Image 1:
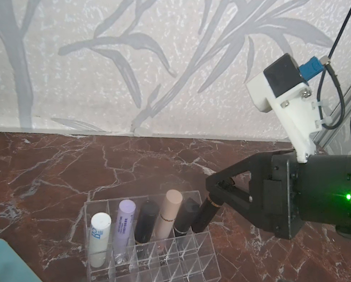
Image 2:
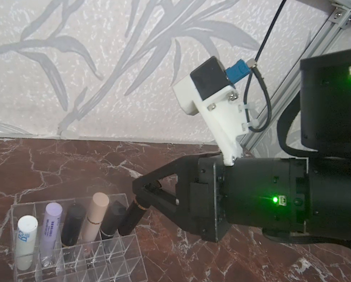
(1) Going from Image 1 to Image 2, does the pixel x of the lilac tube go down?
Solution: yes
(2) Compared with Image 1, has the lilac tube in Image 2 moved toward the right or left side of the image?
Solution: left
